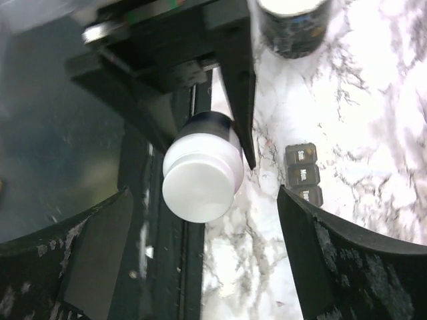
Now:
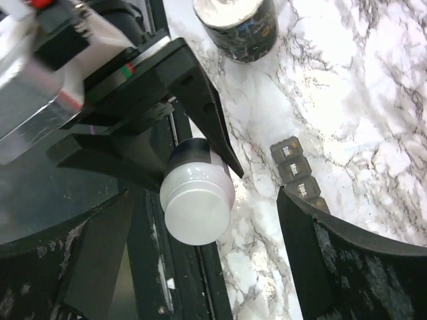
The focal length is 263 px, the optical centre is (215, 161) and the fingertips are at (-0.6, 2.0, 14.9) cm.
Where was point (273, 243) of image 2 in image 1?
[261, 240]
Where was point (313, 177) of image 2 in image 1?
[319, 188]
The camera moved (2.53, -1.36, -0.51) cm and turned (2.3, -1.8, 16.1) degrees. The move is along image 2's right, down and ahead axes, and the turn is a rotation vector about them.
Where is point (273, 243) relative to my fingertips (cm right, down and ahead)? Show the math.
Match in image 1: (261, 240)
Lens distortion: small
Without the rotation = (261, 240) rotated by (-2.3, 1.8, -16.1) degrees = (292, 235)
Parallax in x = 292 - 273 = 19 px
Pixels from centre = 292 - 215 = 77 px
Depth = (focal length * move right - pixels from centre * move ahead) / parallax = (263 * 2.53 - 77 * (-0.51)) / 19 = (665.39 - (-39.27)) / 19 = 704.66 / 19 = 37.1 cm
Right of the camera = (x - centre x) * depth / focal length = (273 - 215) * 37.1 / 263 = 8.2 cm
Down from the camera = (y - centre y) * depth / focal length = (243 - 161) * 37.1 / 263 = 11.6 cm
Offset = (right, down, depth) - fingertips = (8.2, 11.6, 37.1) - (-0.6, 2.0, 14.9) = (8.8, 9.6, 22.2) cm
Between the fingers? no
